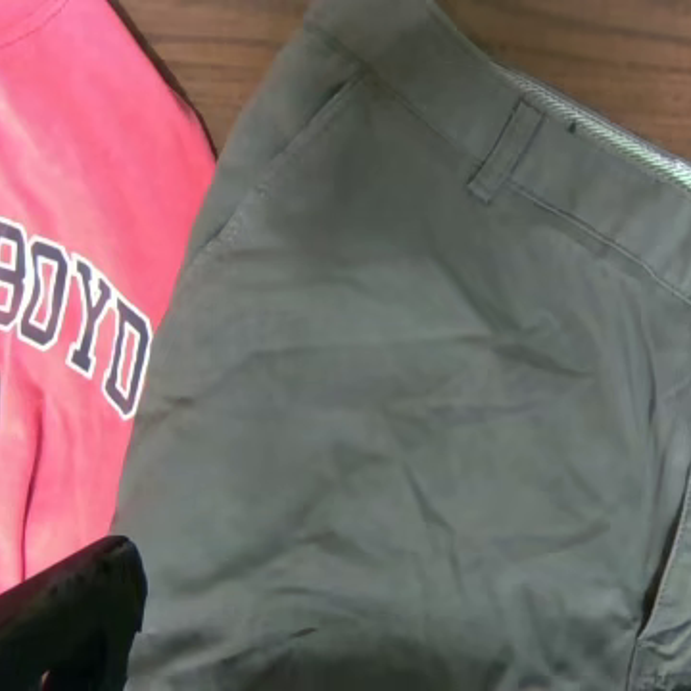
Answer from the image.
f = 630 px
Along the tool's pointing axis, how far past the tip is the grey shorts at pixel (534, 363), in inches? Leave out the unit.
6.7
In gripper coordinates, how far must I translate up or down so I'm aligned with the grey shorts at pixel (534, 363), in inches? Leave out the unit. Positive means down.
2.1
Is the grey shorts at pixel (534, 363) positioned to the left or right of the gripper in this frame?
right
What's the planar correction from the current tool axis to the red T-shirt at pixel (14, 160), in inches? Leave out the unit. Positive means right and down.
-6.7, -1.2
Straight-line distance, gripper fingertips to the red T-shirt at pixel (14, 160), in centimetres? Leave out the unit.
25.6
